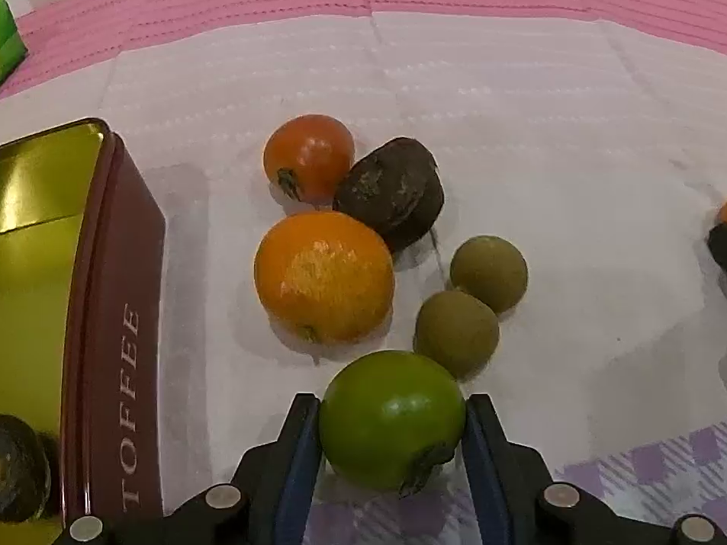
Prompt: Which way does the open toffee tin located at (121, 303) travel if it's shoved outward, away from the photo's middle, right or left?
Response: Left

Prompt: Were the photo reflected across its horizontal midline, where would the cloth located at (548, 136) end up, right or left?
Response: Right

